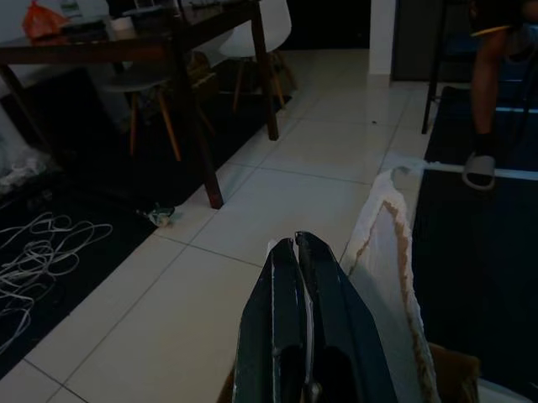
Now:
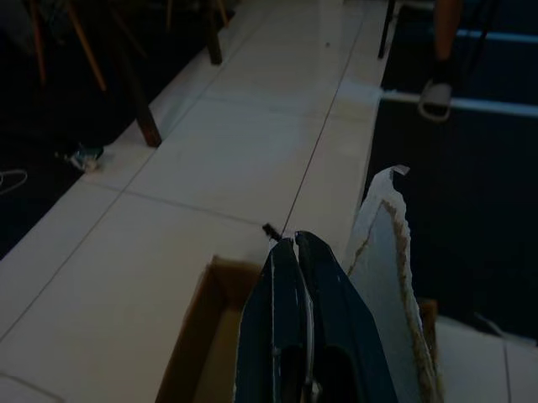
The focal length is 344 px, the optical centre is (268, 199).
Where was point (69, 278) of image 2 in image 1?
[137, 317]
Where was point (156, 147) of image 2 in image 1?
[218, 209]
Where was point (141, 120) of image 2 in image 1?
[208, 185]
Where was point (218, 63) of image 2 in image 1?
[276, 138]
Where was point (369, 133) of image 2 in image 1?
[413, 200]
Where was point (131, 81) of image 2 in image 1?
[204, 152]
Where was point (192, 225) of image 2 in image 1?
[245, 277]
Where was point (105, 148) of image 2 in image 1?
[176, 208]
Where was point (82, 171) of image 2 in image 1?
[156, 226]
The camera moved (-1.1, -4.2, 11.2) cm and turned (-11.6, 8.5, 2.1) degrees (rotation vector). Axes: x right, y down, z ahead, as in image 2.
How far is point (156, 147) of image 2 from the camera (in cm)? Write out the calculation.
In image 1: (218, 209)
Lens distortion: small
With the camera's turn undone = (218, 209) rotated by (11.6, -8.5, -2.1) degrees = (162, 141)
Disparity in x = 162 − 156 = 6 px, too small to triangulate
Estimated depth ≈ 119.0 cm
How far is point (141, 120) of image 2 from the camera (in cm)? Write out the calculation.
In image 1: (208, 185)
Lens distortion: small
With the camera's turn undone = (208, 185) rotated by (11.6, -8.5, -2.1) degrees = (149, 115)
Disparity in x = 149 − 141 = 8 px, too small to triangulate
Estimated depth ≈ 110.0 cm
